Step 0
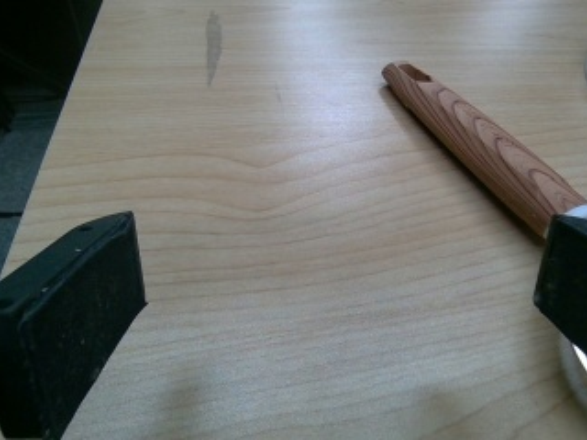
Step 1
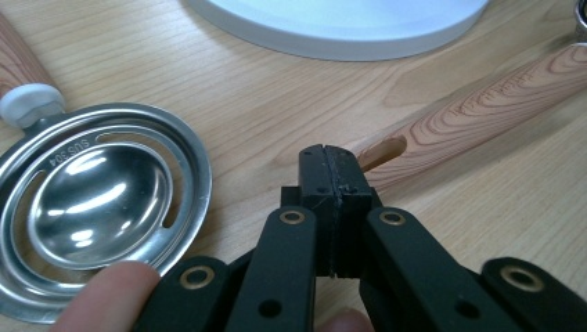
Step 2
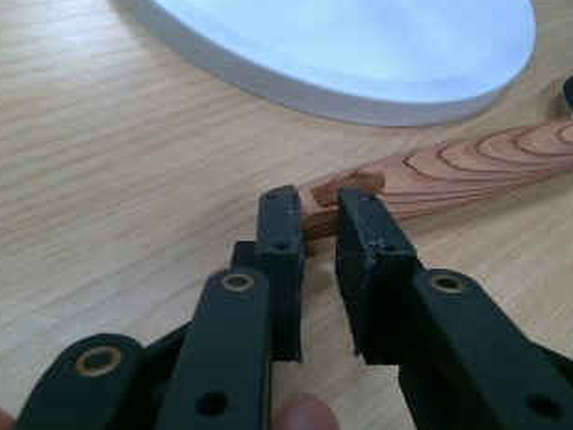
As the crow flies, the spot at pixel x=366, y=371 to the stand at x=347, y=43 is 0.114 metres.
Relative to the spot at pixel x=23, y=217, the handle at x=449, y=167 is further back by 0.026 metres.
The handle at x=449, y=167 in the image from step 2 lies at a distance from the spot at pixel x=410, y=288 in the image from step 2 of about 0.064 metres.
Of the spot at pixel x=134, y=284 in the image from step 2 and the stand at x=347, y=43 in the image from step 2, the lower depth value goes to the spot at pixel x=134, y=284 in the image from step 2.
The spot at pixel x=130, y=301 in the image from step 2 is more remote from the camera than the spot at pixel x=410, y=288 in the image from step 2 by 0.022 metres.
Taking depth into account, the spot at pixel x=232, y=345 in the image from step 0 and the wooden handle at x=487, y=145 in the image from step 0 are 0.121 metres apart.
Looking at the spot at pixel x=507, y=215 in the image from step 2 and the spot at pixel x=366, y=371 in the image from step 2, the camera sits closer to the spot at pixel x=366, y=371 in the image from step 2.
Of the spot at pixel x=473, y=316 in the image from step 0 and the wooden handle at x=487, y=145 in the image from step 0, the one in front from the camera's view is the spot at pixel x=473, y=316 in the image from step 0.
